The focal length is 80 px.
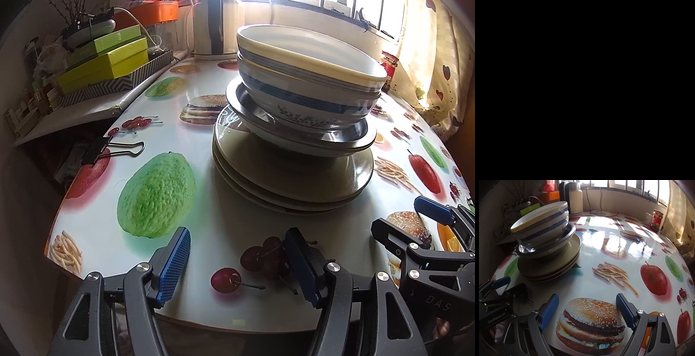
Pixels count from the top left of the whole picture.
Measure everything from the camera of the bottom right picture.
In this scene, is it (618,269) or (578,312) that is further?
(618,269)

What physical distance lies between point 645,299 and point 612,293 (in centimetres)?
6.2

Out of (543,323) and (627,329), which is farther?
(627,329)

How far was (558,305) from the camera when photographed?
0.111 metres

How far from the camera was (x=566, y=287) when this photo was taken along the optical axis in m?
0.131

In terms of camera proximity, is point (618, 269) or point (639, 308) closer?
point (639, 308)

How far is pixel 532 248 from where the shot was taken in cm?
11.0

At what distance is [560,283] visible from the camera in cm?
13.6

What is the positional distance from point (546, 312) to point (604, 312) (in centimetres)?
7.6

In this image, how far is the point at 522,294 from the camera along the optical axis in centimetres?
12.0

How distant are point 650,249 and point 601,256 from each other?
6.86 inches

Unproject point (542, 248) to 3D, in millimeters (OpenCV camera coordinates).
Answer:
(-68, -31, 112)

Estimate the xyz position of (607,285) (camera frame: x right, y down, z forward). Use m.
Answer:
(0.033, 0.028, 0.132)

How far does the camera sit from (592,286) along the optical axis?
131 millimetres

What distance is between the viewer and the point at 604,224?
0.307m

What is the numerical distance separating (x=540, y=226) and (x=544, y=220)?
0.010 meters

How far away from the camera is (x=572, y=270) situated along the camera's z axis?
0.154 metres
